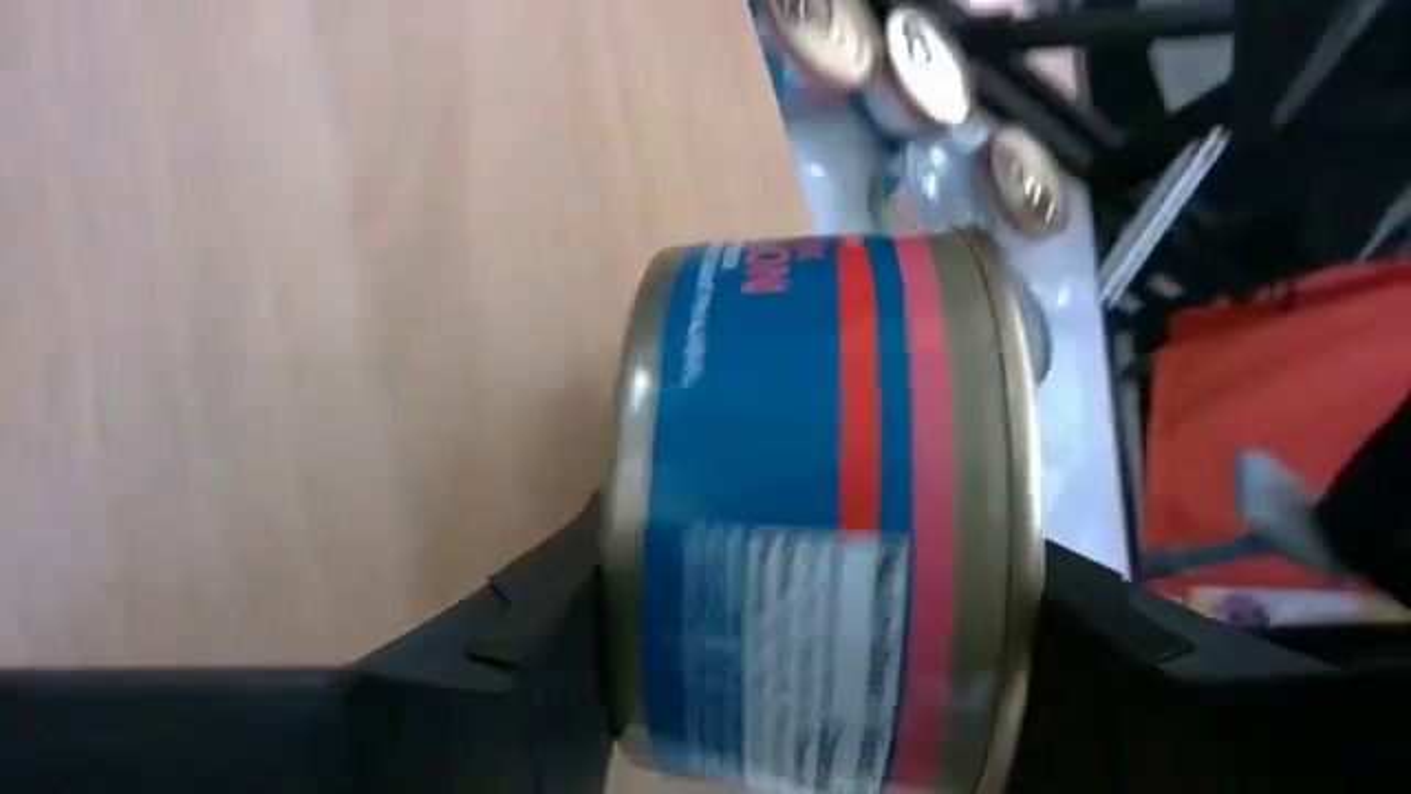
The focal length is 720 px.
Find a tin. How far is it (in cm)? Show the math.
Pixel: (825, 481)
Edges: (605, 511), (1037, 511)
Apparent span = 1037 − 605 = 432 px
Physical span ≈ 4.4 cm
Depth = focal length × physical span ÷ apparent span = 720 × 4.4 ÷ 432 = 7.3 cm
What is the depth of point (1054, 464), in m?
0.488
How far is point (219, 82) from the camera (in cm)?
10.9
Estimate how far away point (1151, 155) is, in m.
0.610
